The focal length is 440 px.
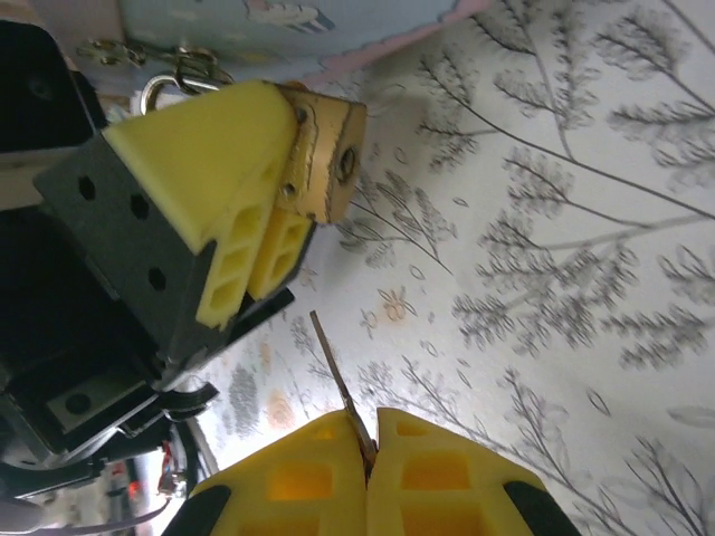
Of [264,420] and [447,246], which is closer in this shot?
[447,246]

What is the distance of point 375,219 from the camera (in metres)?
0.15

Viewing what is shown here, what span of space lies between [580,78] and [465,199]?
39 mm

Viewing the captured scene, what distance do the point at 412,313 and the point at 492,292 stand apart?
3.2 cm

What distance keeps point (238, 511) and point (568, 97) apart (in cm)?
9.8

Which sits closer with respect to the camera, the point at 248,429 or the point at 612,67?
the point at 612,67

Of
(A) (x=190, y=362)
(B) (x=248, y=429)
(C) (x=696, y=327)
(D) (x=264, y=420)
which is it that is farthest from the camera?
(B) (x=248, y=429)

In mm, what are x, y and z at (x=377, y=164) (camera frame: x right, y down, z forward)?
(6, -35, 148)

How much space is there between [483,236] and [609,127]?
38mm

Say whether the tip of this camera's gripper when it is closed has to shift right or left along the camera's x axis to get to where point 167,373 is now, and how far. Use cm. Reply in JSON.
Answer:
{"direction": "left", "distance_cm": 5.5}

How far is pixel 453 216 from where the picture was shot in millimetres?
121

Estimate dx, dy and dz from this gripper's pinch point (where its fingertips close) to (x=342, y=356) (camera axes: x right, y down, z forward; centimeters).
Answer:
(-0.9, 0.0, 8.3)

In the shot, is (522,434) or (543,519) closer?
(543,519)

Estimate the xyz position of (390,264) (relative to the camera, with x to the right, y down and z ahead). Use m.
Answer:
(0.010, -0.001, 0.146)

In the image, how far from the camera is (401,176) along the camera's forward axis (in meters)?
0.14

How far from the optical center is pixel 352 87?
15.5cm

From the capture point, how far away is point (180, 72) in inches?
4.62

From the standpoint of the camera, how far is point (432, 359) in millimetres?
132

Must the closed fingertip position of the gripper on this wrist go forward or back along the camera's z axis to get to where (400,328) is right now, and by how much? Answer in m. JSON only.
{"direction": "forward", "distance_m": 0.051}

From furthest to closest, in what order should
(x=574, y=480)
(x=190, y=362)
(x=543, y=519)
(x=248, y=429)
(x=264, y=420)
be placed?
(x=248, y=429)
(x=264, y=420)
(x=190, y=362)
(x=574, y=480)
(x=543, y=519)

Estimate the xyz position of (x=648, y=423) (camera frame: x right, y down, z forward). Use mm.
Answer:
(56, 30, 84)

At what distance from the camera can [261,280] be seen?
0.13 meters

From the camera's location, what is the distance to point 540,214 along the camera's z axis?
0.10 m

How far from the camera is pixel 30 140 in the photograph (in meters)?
0.14

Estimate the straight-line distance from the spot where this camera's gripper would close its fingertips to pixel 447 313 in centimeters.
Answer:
4.6

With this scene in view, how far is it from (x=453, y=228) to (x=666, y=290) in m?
0.05

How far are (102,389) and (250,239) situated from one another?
0.06 metres
